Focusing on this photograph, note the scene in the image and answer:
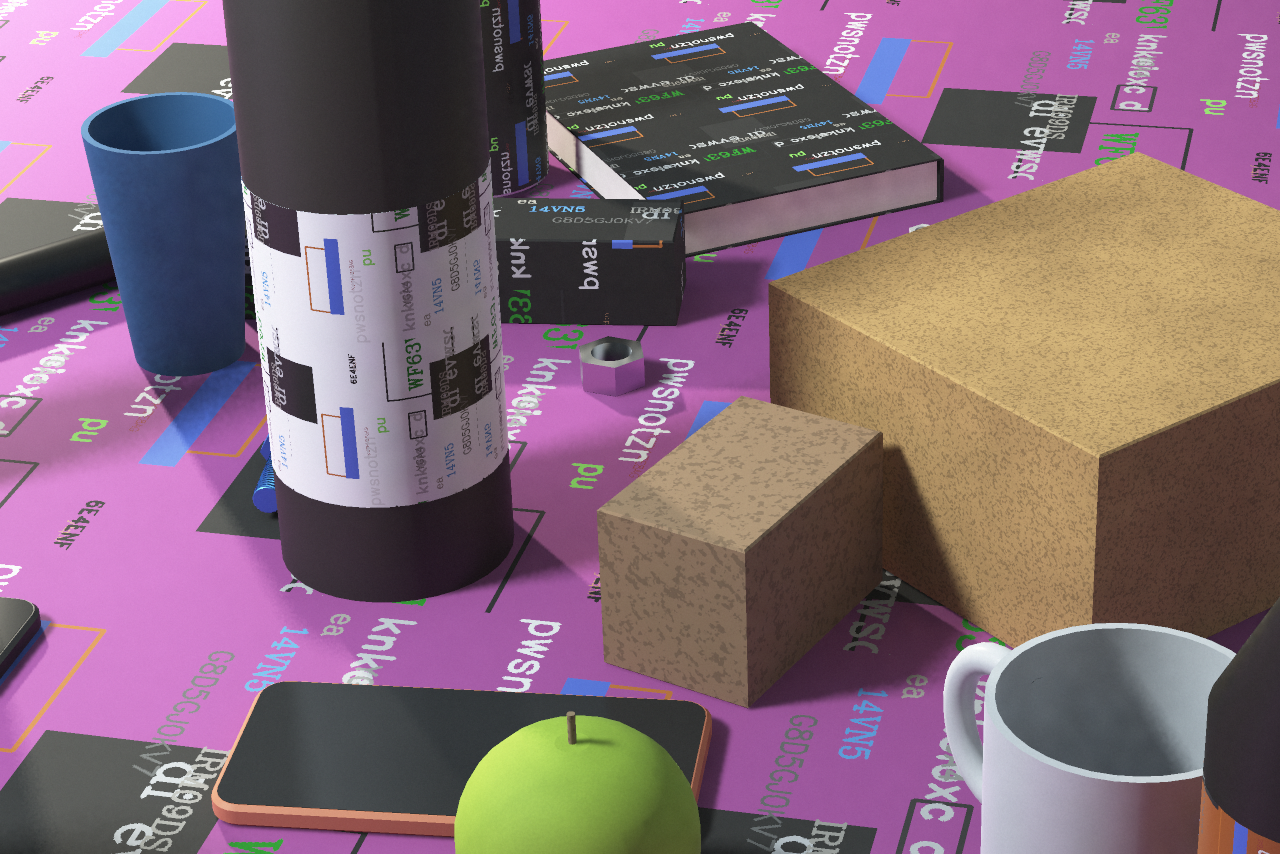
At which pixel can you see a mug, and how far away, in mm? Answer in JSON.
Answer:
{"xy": [1090, 724], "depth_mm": 894}

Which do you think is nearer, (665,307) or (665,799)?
(665,799)

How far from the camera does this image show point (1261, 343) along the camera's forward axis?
102.3cm

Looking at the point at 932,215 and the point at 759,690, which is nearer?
the point at 759,690

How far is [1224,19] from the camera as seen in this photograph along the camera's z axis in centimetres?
156.6

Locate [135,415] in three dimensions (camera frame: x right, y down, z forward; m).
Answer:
(-0.208, -0.005, 1.208)

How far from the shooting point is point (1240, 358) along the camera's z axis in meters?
1.01

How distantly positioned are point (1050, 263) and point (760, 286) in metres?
0.23

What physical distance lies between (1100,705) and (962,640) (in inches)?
5.74

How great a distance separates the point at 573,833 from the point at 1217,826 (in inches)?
7.69

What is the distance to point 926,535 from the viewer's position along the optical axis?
1.05 meters

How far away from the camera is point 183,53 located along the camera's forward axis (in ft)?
5.17

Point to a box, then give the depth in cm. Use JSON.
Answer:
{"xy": [741, 549], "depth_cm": 97.2}

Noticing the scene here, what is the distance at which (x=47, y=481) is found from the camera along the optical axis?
116.1 centimetres

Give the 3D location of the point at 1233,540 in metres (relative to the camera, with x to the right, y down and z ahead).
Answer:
(0.206, 0.039, 1.017)

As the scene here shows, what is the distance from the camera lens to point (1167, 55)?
152.3cm

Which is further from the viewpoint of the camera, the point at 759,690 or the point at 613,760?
the point at 759,690

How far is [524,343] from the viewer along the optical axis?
1254 millimetres

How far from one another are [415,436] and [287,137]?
0.394 ft
